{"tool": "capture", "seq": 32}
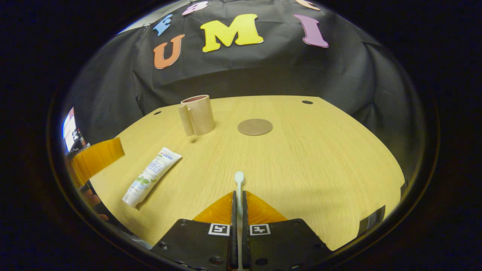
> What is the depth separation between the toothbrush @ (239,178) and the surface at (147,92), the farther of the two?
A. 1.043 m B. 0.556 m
B.
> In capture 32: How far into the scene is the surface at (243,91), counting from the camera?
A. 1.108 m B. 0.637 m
B.
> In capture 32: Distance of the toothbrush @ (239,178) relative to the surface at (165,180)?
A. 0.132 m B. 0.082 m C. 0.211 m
A.
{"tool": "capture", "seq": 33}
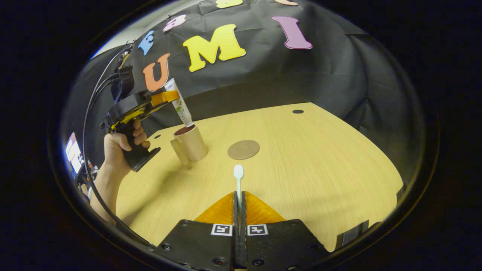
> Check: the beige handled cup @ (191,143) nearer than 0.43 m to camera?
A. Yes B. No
A.
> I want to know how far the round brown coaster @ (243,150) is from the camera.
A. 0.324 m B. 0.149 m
A.
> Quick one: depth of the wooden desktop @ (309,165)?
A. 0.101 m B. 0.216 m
B.
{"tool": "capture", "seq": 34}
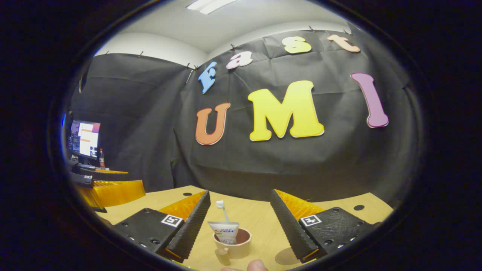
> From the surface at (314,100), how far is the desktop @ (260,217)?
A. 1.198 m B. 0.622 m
B.
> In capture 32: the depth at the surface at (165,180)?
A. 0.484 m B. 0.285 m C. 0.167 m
C.
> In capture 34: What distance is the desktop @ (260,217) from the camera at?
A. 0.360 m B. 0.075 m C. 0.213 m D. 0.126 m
A.
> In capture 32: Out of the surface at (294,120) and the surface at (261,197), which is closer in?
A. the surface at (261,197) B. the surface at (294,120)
A.
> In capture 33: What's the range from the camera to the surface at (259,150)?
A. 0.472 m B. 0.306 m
B.
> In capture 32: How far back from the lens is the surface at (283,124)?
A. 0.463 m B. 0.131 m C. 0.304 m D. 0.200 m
C.
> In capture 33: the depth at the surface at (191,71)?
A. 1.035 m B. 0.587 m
B.
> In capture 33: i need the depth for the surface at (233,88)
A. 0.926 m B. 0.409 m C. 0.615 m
C.
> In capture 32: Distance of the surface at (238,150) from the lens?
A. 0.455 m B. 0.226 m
B.
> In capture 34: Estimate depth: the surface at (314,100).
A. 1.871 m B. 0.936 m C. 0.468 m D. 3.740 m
C.
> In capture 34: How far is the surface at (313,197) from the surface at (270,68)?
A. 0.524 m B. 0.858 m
B.
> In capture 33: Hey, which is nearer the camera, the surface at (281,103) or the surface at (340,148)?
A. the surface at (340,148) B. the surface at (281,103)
A.
